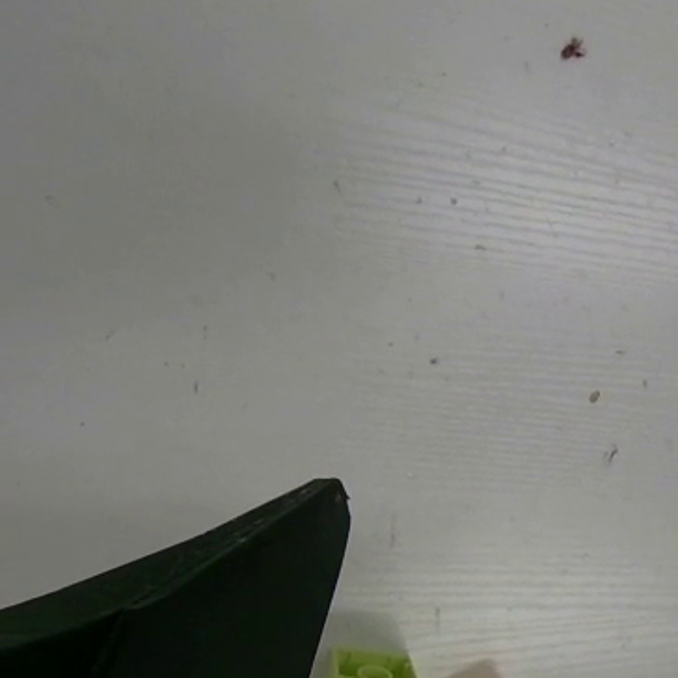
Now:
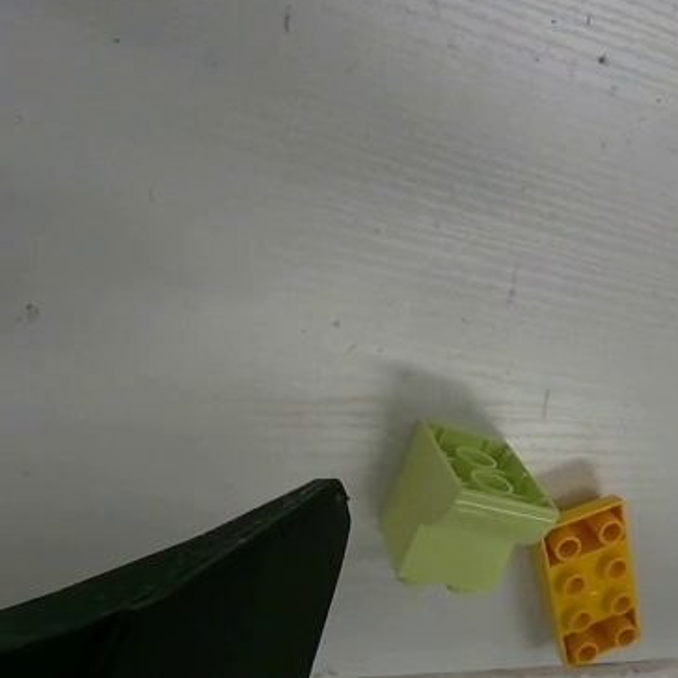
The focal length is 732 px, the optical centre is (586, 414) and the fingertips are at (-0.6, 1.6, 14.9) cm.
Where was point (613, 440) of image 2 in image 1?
[505, 640]
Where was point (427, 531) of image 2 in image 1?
out of view
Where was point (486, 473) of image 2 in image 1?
out of view
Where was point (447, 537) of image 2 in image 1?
out of view
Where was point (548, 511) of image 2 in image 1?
out of view
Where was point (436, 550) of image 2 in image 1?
out of view
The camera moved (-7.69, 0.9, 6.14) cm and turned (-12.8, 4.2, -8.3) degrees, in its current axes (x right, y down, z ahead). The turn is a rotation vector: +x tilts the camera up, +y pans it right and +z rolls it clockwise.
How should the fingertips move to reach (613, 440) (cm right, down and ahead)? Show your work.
Same point in image 1: (505, 640)
Lens distortion: small
Without the rotation = (505, 640) rotated by (12.8, -4.2, 8.3) degrees = (435, 455)
Disparity in x = 435 - 613 = -178 px
Pixels from centre = 435 - 586 = -151 px
Depth = (focal length · move right - pixels from centre · move ahead) / disparity = (732 · (-7.69) - (-151) · 6.14) / (-178) = (-5629.08 - (-927.14)) / (-178) = -4701.94 / (-178) = 26.4 cm
Right of the camera = (x - centre x) · depth / focal length = (613 - 586) · 26.4 / 732 = 1.0 cm
Down from the camera = (y - centre y) · depth / focal length = (440 - 414) · 26.4 / 732 = 0.9 cm
Offset = (right, down, depth) - fingertips = (1.0, 0.9, 26.4) - (-0.6, 1.6, 14.9) = (1.6, -0.7, 11.5) cm
Between the fingers? no
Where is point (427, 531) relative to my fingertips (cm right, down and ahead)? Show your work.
Same point in image 1: out of view, so can't triangulate
Depth ≈ 20.5 cm
Right of the camera = (x - centre x) · depth / focal length = (427 - 586) · 20.5 / 732 = -4.5 cm
Down from the camera = (y - centre y) · depth / focal length = (531 - 414) · 20.5 / 732 = 3.3 cm
Offset = (right, down, depth) - fingertips = (-4.5, 3.3, 20.5) - (-0.6, 1.6, 14.9) = (-3.9, 1.7, 5.6) cm
Between the fingers? no
